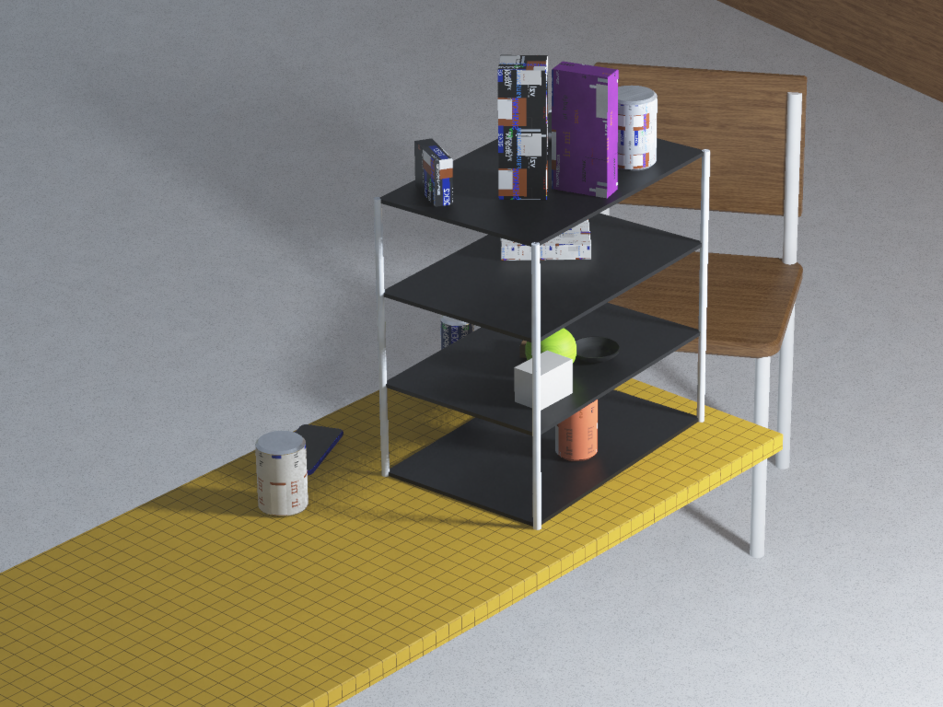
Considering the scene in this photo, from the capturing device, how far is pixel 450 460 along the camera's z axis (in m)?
4.691

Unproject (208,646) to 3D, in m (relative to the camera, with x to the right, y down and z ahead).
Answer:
(-0.360, 0.401, 4.217)

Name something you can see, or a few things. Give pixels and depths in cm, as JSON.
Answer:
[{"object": "box", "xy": [523, 127], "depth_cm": 440.9}]

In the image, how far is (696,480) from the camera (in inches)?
182.45

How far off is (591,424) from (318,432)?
17.17 inches

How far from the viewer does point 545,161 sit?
4.429m

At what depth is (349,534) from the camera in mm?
4499

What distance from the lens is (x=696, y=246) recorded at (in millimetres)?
4670

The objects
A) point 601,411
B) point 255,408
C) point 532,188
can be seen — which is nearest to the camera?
point 532,188

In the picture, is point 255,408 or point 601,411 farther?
point 255,408

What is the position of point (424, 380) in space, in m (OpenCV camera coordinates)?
(-0.071, 0.041, 4.603)

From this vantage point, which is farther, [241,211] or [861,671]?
[241,211]

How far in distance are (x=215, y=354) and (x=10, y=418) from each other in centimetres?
51.4

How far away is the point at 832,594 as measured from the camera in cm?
587.5

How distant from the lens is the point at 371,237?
7.458 meters

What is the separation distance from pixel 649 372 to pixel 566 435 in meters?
2.114

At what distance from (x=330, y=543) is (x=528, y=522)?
29.2 centimetres

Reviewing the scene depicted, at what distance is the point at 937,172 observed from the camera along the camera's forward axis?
7.779m
